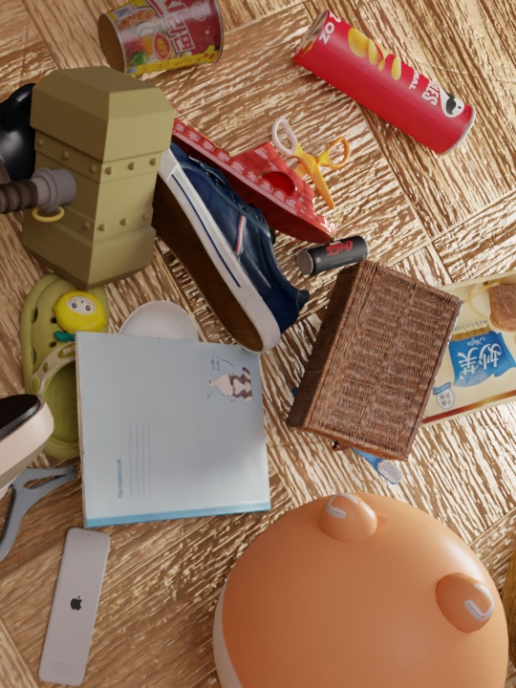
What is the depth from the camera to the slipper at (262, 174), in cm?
94.9
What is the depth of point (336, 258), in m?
0.99
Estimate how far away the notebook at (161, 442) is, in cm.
87.4
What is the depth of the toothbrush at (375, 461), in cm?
99.0
